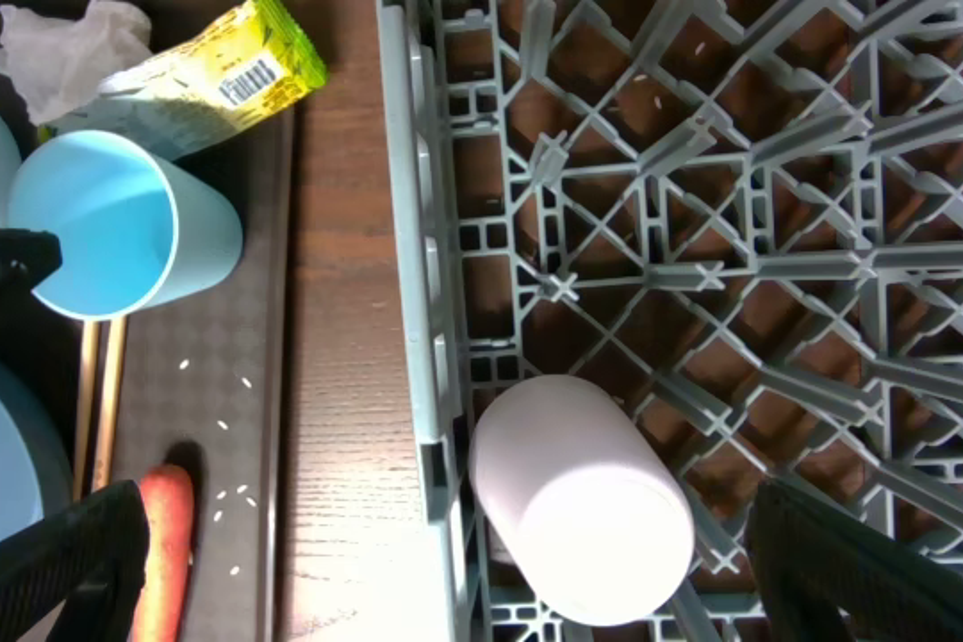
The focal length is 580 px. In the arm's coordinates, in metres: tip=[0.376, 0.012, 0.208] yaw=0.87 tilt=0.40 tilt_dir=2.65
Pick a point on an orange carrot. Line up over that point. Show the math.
Orange carrot: pixel (166, 484)
Spot straight below the gripper: (489, 371)
Offset right in the image ≈ -0.171 m
Offset up in the image ≈ -0.063 m
Image right, in the arm's axes = (cos(yaw), sin(yaw)) = (cos(0.87), sin(0.87)) = (0.645, 0.764)
Image up, in the arm's axes = (-sin(yaw), cos(yaw)) = (-0.764, 0.645)
Move = offset right × image right + offset up × image up = -0.171 × (0.645, 0.764) + (-0.063) × (-0.764, 0.645) = (-0.062, -0.171) m
Target = tip + move = (0.376, 0.012) + (-0.062, -0.171) = (0.314, -0.159) m
Distance to move = √((-0.062)² + (-0.171)²) = 0.182 m
Already lined up (within 0.02 m)? 0.182 ≥ 0.02, so no
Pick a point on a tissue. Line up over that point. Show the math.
Tissue: pixel (56, 56)
Spot straight below the gripper: (489, 371)
Offset right in the image ≈ -0.223 m
Offset up in the image ≈ 0.160 m
Image right, in the arm's axes = (cos(yaw), sin(yaw)) = (cos(0.87), sin(0.87)) = (0.645, 0.764)
Image up, in the arm's axes = (-sin(yaw), cos(yaw)) = (-0.764, 0.645)
Move = offset right × image right + offset up × image up = -0.223 × (0.645, 0.764) + 0.160 × (-0.764, 0.645) = (-0.266, -0.067) m
Target = tip + move = (0.376, 0.012) + (-0.266, -0.067) = (0.110, -0.055) m
Distance to move = √((-0.266)² + (-0.067)²) = 0.274 m
Already lined up (within 0.02 m)? 0.274 ≥ 0.02, so no
